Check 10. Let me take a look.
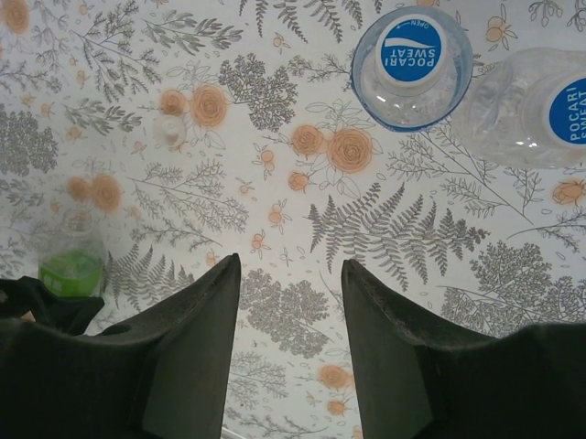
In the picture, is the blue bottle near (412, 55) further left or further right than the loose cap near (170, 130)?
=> right
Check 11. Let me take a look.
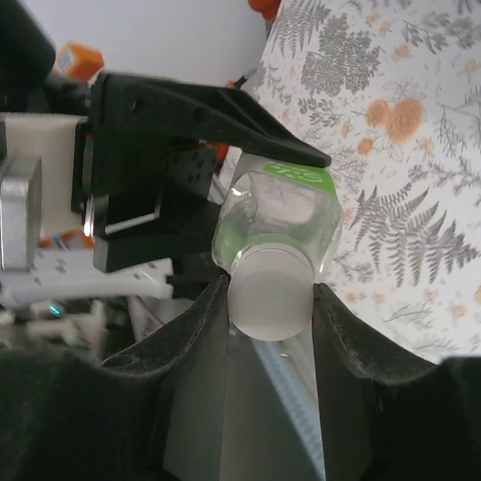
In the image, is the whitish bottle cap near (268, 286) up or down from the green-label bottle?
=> down
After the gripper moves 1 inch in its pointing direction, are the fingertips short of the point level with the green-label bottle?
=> Yes
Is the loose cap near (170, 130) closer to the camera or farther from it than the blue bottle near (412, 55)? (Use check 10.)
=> farther
